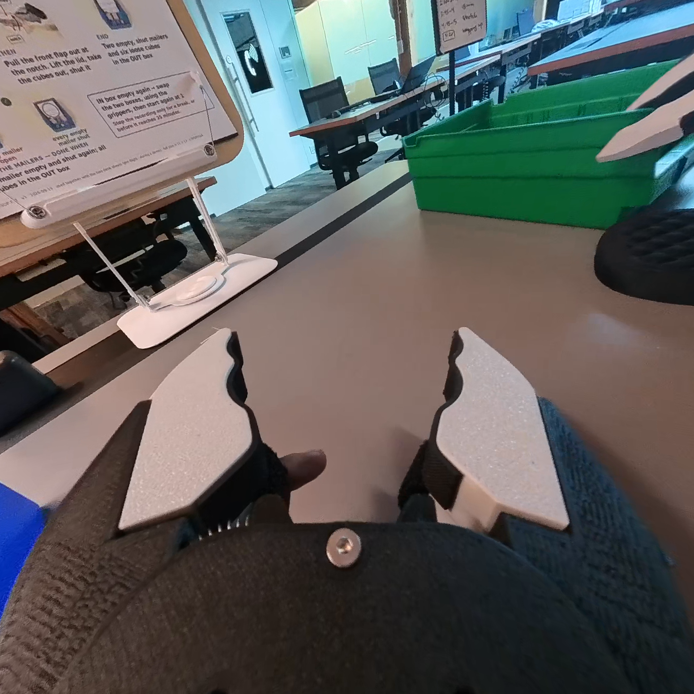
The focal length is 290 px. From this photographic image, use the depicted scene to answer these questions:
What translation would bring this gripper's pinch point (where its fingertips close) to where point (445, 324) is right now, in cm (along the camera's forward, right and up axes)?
(11.2, 8.7, 1.0)

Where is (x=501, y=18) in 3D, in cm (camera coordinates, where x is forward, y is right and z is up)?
(452.2, 240.0, 510.5)

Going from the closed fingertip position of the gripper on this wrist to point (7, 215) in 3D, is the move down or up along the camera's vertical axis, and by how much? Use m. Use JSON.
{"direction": "up", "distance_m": 0.115}

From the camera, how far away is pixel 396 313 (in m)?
0.285

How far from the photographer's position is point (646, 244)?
0.234 meters

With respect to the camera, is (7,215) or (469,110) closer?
(7,215)

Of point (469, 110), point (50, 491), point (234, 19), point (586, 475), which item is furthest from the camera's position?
point (234, 19)

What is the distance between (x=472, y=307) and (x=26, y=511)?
371 millimetres

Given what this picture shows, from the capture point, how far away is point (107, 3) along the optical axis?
11.95 inches

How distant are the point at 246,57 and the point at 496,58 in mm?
3267

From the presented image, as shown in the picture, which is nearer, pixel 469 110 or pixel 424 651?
pixel 424 651

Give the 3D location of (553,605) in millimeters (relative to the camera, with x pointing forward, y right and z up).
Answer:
(43, 30, -38)

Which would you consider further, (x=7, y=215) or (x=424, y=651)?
(x=7, y=215)

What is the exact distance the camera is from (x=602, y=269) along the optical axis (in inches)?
9.64

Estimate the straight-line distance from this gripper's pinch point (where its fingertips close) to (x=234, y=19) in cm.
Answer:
579.5

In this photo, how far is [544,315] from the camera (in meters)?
0.234

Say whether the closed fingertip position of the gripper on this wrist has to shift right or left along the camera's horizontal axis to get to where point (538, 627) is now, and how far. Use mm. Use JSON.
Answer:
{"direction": "right", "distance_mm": 27}

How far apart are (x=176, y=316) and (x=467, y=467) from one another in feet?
1.419

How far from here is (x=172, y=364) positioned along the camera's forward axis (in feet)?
1.057

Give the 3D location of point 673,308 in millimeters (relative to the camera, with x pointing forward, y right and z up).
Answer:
(206, 231, 28)

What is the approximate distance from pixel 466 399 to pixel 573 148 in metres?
0.337

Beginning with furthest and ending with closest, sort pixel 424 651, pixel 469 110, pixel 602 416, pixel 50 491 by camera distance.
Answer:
pixel 469 110
pixel 50 491
pixel 602 416
pixel 424 651

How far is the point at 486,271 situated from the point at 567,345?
0.120 m

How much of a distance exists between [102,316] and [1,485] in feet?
9.963

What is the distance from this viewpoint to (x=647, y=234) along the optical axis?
9.57 inches

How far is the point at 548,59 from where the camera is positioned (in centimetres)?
131.0

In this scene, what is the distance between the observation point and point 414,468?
0.170 metres
